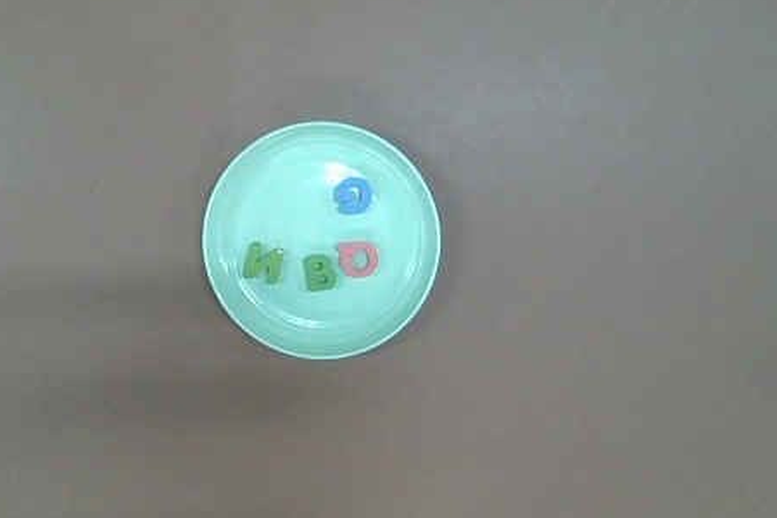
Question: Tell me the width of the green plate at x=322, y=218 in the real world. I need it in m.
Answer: 0.197 metres

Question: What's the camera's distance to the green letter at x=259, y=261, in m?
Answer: 0.579 metres

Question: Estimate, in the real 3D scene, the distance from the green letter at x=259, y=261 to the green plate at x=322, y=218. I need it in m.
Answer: 0.065 metres

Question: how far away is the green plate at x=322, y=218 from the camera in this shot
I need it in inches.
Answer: 22.6 inches

